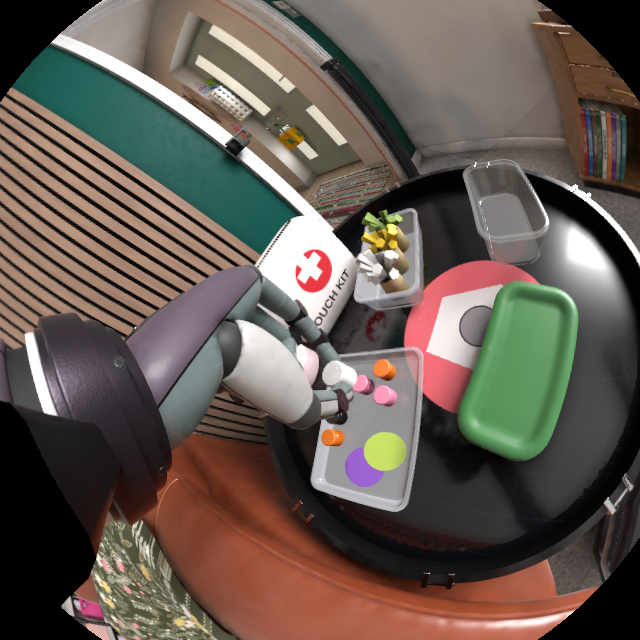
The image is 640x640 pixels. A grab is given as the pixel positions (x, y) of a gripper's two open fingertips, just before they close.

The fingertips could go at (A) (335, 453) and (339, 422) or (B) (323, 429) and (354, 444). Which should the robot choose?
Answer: B

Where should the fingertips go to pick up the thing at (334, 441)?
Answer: [[319, 431], [358, 440]]

